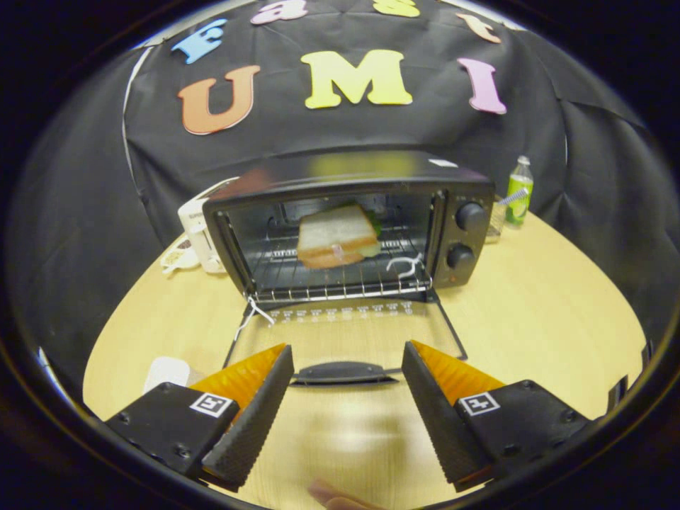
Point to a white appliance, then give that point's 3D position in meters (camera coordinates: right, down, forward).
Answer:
[198, 237], at (-0.249, -0.037, 0.356)

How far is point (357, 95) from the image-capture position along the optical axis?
0.60m

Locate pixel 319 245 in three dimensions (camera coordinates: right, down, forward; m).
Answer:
(-0.025, -0.013, 0.276)

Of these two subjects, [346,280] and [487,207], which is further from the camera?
[346,280]

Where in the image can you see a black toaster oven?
[350, 227]

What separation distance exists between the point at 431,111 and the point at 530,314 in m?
0.76

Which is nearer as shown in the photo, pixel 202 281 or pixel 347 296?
pixel 347 296

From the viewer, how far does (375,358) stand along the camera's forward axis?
236 millimetres

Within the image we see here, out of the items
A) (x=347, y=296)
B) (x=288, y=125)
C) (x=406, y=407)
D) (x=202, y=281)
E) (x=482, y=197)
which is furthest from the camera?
(x=288, y=125)

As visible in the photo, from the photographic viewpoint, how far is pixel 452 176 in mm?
214

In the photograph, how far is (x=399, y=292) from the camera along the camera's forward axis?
289mm

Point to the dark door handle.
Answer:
(343, 372)

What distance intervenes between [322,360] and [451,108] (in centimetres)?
91.0

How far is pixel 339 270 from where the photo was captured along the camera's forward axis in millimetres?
297

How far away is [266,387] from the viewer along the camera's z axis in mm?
91

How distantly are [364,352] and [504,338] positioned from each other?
186mm

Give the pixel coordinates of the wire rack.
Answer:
(336, 273)

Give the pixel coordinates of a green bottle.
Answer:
(518, 191)

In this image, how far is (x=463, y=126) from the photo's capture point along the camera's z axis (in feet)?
2.03

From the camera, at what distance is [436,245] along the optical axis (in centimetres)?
26.4

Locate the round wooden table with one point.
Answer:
[549, 312]

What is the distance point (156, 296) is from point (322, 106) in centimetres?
76.8

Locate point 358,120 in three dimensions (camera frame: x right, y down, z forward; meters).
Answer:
(0.053, -0.504, 0.639)
